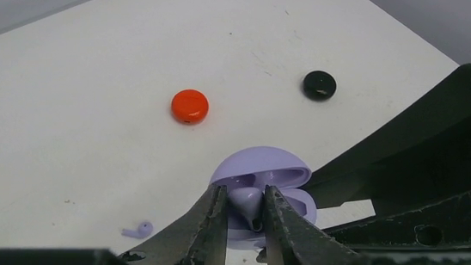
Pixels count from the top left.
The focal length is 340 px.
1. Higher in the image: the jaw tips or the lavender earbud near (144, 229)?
The jaw tips.
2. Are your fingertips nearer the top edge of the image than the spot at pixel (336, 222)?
Yes.
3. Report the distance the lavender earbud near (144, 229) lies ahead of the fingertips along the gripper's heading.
Roughly 8.7 centimeters.
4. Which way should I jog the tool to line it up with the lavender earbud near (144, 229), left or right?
Left.
